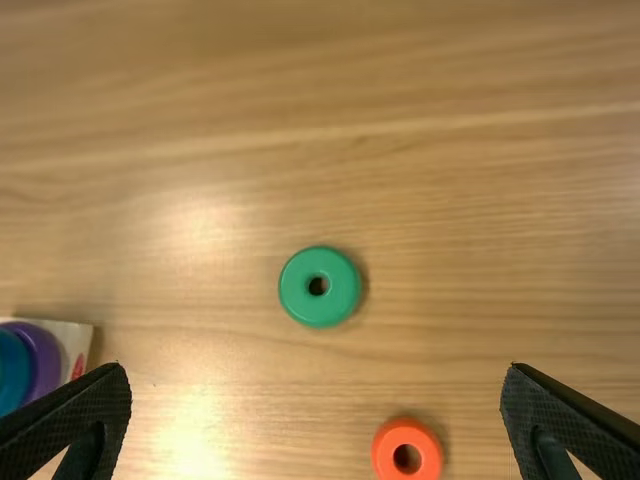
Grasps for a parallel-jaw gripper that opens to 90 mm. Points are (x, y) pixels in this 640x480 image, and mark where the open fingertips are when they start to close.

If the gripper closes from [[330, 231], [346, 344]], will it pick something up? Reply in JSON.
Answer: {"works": true}

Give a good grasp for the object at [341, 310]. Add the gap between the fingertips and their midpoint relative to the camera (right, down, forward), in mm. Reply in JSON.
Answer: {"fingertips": [[280, 325], [360, 251]], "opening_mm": 79, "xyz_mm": [5, 34, 283]}

